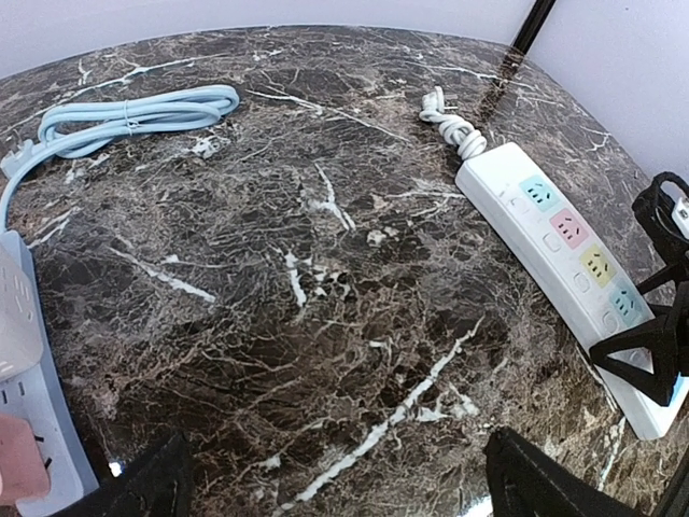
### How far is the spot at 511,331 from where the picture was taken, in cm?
roughly 25 centimetres

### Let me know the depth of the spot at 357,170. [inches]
roughly 12 inches

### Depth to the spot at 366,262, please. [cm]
roughly 26 centimetres

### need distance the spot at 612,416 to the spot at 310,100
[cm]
roughly 40 centimetres

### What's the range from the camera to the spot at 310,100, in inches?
roughly 14 inches

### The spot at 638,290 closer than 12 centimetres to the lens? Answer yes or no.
no

